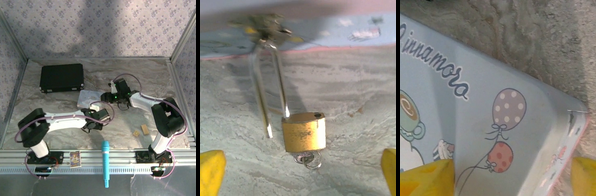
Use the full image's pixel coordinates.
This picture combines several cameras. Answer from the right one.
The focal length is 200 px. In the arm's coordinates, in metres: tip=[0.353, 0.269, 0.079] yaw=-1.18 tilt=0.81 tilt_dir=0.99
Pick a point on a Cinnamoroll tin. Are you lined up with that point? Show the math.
Cinnamoroll tin: at (448, 96)
Spot straight below the gripper: (514, 168)
Offset right in the picture ≈ -0.030 m
Offset up in the picture ≈ 0.034 m
Picture right, in the arm's axes = (cos(yaw), sin(yaw)) = (cos(-1.18), sin(-1.18)) = (0.381, -0.925)
Picture up, in the arm's axes = (-sin(yaw), cos(yaw)) = (0.925, 0.381)
Move = offset right * picture right + offset up * picture up = -0.030 * (0.381, -0.925) + 0.034 * (0.925, 0.381) = (0.020, 0.041) m
Goal = tip + move = (0.353, 0.269) + (0.020, 0.041) = (0.373, 0.310) m
Distance to move = sqrt(0.020^2 + 0.041^2) = 0.046 m
Lined up (within 0.02 m)? 0.046 >= 0.02, so no
